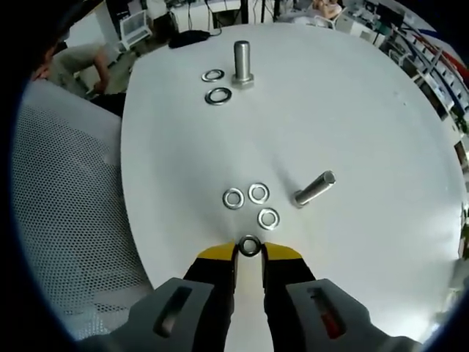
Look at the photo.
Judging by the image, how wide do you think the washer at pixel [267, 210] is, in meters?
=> 0.019m
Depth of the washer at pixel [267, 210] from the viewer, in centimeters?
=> 13.2cm
